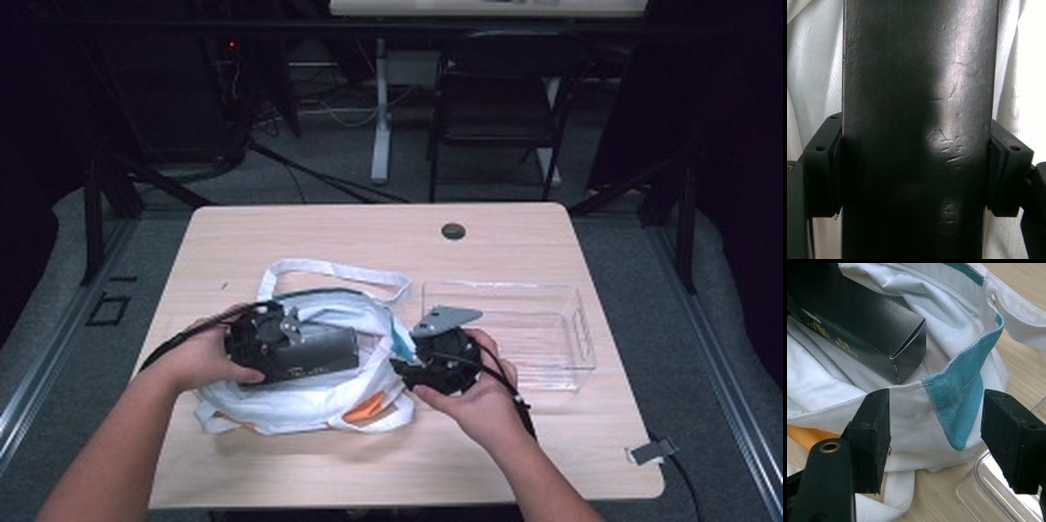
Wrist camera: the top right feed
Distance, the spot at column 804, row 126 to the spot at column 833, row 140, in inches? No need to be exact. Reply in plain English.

Straight-line distance, the spot at column 804, row 126 to the spot at column 833, row 140: 4 inches.

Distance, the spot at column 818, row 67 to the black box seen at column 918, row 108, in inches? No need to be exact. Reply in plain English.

Straight-line distance, the spot at column 818, row 67 to the black box seen at column 918, row 108: 4 inches.

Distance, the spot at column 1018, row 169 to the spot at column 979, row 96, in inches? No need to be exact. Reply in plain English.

Straight-line distance, the spot at column 1018, row 169 to the spot at column 979, row 96: 1 inch.

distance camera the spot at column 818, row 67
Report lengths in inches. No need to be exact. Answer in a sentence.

In camera coordinates, the spot at column 818, row 67 has a depth of 6 inches.

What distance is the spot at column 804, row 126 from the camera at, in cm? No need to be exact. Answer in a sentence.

The spot at column 804, row 126 appears at a camera distance of 15 centimeters.

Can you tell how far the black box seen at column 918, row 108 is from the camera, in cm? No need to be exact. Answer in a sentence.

In this image, the depth of the black box seen at column 918, row 108 is roughly 8 centimeters.

